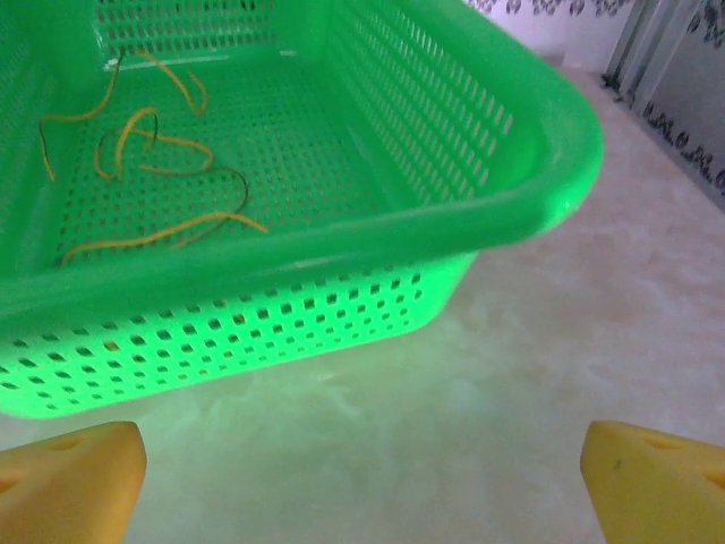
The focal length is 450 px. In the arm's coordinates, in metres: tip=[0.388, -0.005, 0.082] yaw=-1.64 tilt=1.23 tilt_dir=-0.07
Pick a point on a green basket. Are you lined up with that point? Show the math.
Green basket: pixel (401, 141)
Going straight down, the gripper lands at: (362, 540)
Gap right in the image ≈ 0.022 m
Gap up in the image ≈ 0.181 m
Image right, in the arm's axes = (cos(yaw), sin(yaw)) = (cos(-1.64), sin(-1.64)) = (-0.069, -0.998)
Image up, in the arm's axes = (-sin(yaw), cos(yaw)) = (0.998, -0.069)
Move = gap right × image right + gap up × image up = 0.022 × (-0.069, -0.998) + 0.181 × (0.998, -0.069) = (0.179, -0.034) m
Target = tip + move = (0.388, -0.005) + (0.179, -0.034) = (0.567, -0.039) m
Length of the move = √(0.179² + (-0.034)²) = 0.182 m
Lined up (within 0.02 m)? 0.182 ≥ 0.02, so no
